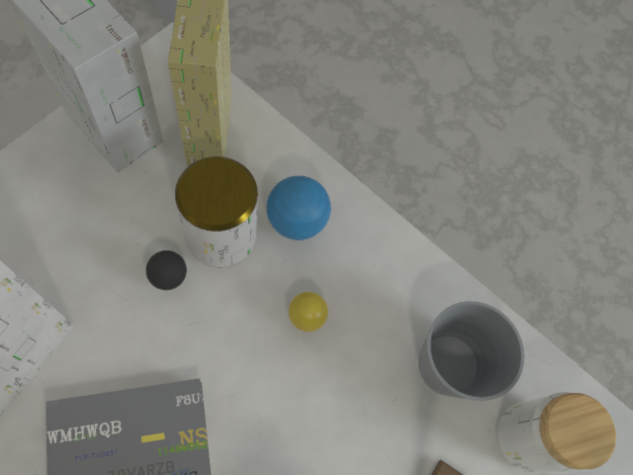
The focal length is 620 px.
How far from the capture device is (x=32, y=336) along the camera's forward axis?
53.1 cm

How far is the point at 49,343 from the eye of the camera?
0.574m

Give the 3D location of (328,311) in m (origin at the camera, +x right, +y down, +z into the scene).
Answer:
(0.013, 0.076, 0.636)

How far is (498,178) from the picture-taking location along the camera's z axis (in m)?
1.705

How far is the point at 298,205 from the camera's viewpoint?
60.4 centimetres

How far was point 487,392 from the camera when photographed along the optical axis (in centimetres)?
56.4

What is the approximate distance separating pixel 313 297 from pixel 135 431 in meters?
0.203

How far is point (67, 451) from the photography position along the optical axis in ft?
1.769

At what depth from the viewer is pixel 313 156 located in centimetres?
69.8

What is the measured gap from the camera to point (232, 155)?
688mm

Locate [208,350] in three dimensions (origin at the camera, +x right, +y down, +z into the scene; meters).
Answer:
(-0.107, 0.112, 0.608)

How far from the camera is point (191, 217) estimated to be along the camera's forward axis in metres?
0.539

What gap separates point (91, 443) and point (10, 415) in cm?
8.9

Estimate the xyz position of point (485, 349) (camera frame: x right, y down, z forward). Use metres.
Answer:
(0.167, 0.111, 0.612)

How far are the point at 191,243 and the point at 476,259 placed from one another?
1145 mm
